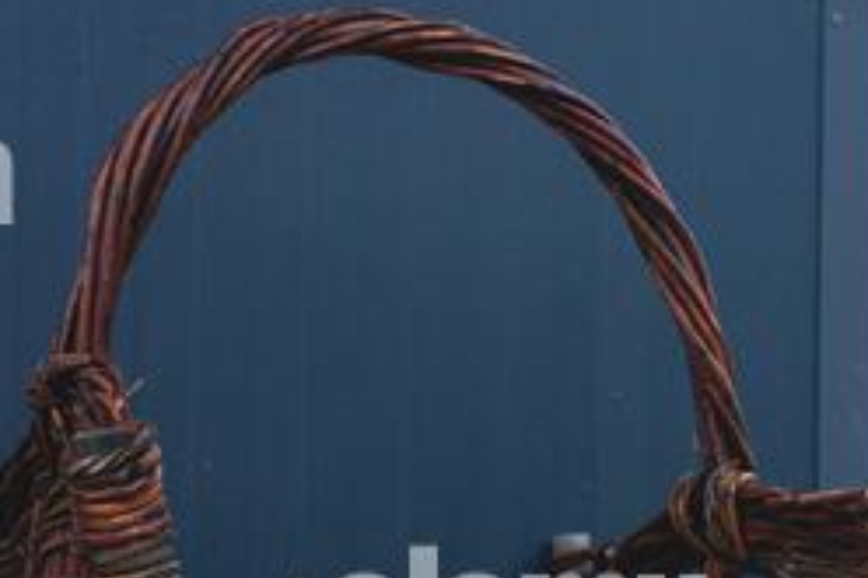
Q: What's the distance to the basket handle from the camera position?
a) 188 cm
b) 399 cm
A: a
